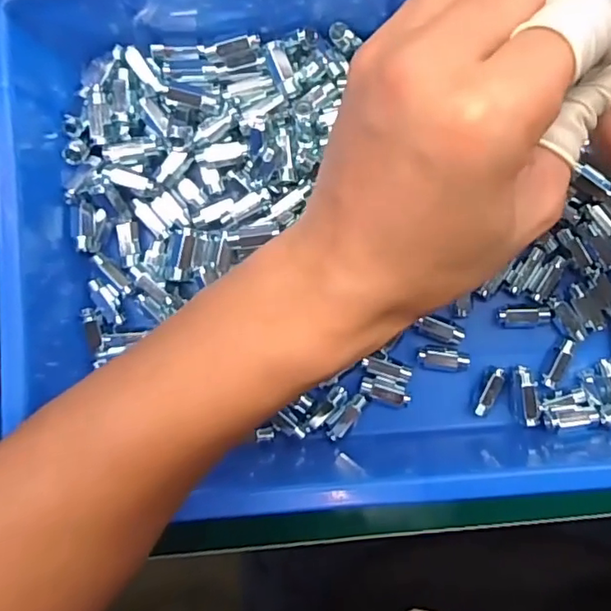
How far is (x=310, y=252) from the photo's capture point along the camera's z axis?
177 millimetres

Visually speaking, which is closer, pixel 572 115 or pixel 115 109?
pixel 572 115

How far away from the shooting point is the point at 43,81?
0.962ft

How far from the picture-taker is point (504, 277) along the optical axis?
0.958 ft

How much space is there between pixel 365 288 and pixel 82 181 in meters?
0.19

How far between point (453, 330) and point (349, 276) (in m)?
0.14

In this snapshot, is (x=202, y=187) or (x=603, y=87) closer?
(x=603, y=87)

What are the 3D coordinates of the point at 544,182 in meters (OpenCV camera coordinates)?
(0.072, -0.037, 0.158)

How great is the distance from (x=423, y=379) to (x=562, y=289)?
0.09 metres

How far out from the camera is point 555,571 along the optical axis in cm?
39.3

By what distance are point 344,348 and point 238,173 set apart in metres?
0.16

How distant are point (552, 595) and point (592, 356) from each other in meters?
0.18

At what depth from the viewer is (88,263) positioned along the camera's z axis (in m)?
0.31

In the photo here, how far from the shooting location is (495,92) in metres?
0.12

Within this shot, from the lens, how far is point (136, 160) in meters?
0.30

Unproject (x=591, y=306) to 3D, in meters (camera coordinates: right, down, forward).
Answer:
(0.155, 0.001, 0.287)

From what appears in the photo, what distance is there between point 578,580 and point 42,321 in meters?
0.37

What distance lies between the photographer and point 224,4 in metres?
0.27

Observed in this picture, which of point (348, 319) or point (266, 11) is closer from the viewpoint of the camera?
point (348, 319)

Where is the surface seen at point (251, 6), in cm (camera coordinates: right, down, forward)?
(-2.7, -15.0, 27.2)

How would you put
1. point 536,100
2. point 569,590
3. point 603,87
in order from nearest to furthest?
point 536,100, point 603,87, point 569,590

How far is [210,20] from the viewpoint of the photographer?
0.28 metres

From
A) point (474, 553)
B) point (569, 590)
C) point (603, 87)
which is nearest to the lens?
point (603, 87)
